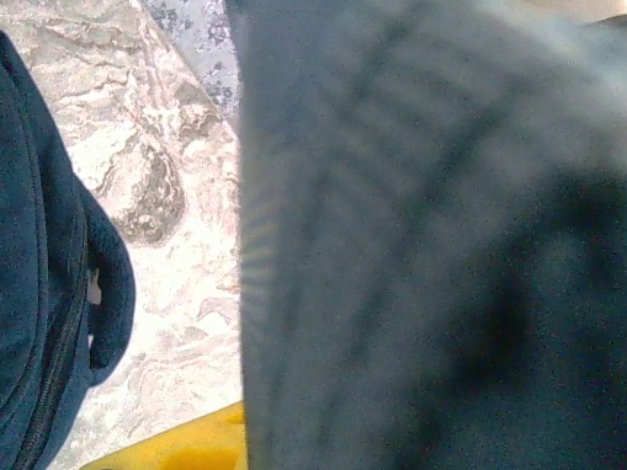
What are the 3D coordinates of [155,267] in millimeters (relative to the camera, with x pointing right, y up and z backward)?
(-132, -27, -403)

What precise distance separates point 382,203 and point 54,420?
0.804ft

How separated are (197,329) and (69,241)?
16.5cm

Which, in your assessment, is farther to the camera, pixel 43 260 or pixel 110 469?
pixel 43 260

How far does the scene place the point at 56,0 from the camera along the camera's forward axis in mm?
438

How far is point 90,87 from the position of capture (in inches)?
16.92

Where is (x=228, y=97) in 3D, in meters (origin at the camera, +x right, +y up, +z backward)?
(-0.112, 0.181, -0.637)

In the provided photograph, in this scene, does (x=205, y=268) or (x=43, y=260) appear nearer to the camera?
(x=43, y=260)

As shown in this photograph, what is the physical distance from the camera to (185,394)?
0.369m

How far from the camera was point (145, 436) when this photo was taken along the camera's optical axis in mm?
326

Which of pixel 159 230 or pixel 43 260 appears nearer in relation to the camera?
pixel 43 260

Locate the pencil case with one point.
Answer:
[434, 255]

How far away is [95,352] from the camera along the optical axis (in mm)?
267

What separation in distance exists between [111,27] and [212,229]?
0.229 metres

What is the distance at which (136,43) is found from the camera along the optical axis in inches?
20.02

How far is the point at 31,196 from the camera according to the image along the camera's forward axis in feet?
0.816

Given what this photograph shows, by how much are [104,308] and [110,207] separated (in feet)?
0.441

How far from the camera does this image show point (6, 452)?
0.207 m
